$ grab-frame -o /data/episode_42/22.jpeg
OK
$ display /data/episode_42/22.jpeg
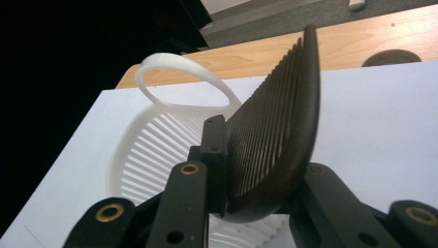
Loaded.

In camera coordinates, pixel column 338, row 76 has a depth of nine inches.
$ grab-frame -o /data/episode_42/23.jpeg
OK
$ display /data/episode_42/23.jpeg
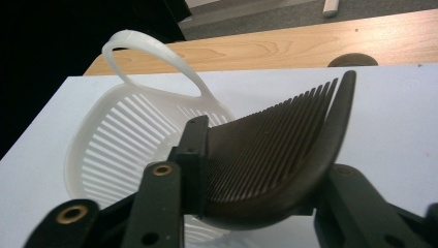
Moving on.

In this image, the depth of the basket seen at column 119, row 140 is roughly eight inches.
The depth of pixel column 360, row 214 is two inches.
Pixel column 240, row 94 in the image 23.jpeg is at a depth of ten inches.
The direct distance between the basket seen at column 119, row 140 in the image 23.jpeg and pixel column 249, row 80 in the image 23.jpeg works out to six inches.
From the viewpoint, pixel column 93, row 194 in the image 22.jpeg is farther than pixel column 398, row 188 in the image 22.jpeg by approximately seven inches.
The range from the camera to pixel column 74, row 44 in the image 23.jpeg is forty-six inches.
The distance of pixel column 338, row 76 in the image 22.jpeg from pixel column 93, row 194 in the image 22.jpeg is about fourteen inches.
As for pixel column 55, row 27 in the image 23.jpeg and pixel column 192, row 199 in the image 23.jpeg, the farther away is pixel column 55, row 27 in the image 23.jpeg.
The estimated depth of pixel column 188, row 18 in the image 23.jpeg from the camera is seventy inches.
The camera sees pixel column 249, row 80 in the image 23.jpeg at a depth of eleven inches.
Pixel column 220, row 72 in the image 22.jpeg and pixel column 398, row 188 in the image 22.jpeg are eleven inches apart.
